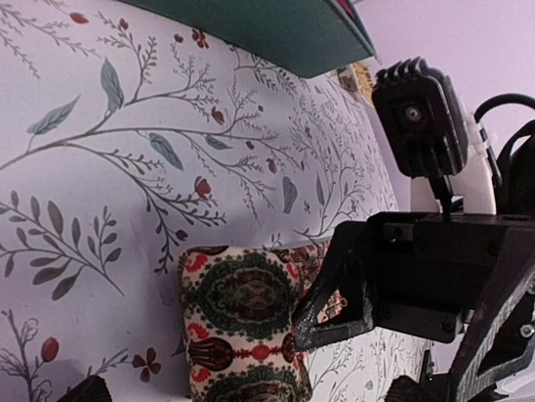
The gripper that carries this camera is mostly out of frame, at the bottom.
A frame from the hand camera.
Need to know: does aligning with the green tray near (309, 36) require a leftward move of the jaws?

No

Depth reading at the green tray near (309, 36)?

0.231m

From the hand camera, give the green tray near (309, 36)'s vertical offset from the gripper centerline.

Up by 0.126m

